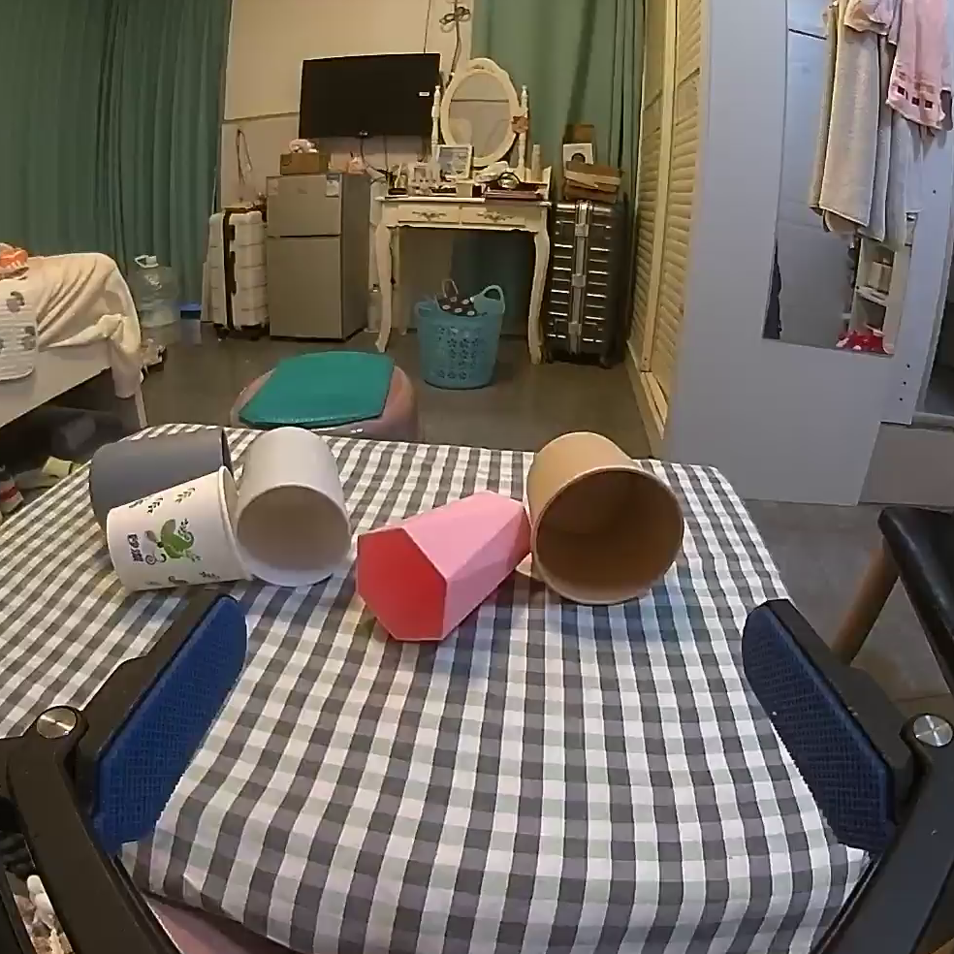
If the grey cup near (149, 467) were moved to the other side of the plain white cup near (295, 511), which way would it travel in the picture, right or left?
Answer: right
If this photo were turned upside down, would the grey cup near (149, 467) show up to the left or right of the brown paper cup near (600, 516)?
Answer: right
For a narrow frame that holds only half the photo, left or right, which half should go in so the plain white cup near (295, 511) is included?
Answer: left
